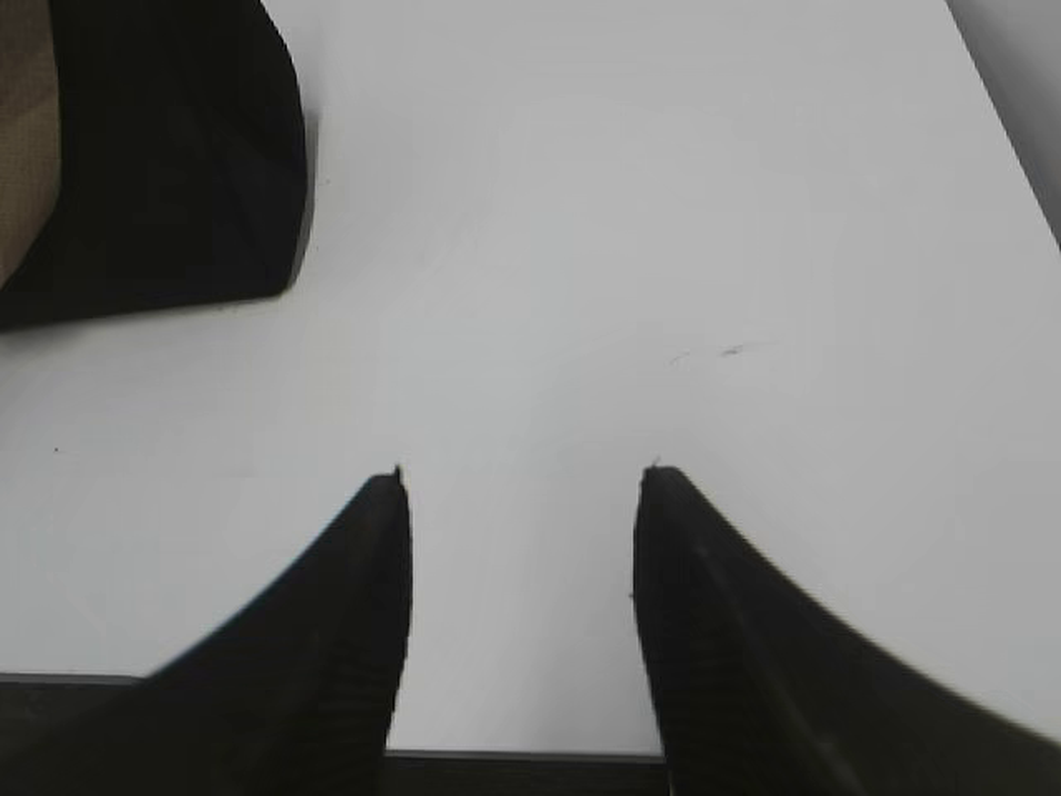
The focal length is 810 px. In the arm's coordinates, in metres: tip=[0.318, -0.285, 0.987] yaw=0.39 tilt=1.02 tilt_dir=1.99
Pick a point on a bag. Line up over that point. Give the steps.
Bag: pixel (168, 150)
Going straight down, the gripper lands at: (548, 759)
Offset right in the picture: about -0.151 m
Offset up in the picture: about 0.225 m
Picture right, in the arm's axes = (cos(yaw), sin(yaw)) = (cos(0.39), sin(0.39)) = (0.925, 0.380)
Picture up, in the arm's axes = (-sin(yaw), cos(yaw)) = (-0.380, 0.925)
Move = offset right * picture right + offset up * picture up = -0.151 * (0.925, 0.380) + 0.225 * (-0.380, 0.925) = (-0.225, 0.151) m
Goal = tip + move = (0.318, -0.285) + (-0.225, 0.151) = (0.093, -0.134) m
Distance to move = sqrt((-0.225)^2 + 0.151^2) = 0.271 m
Lined up before the move (within 0.02 m)? 0.271 >= 0.02, so no
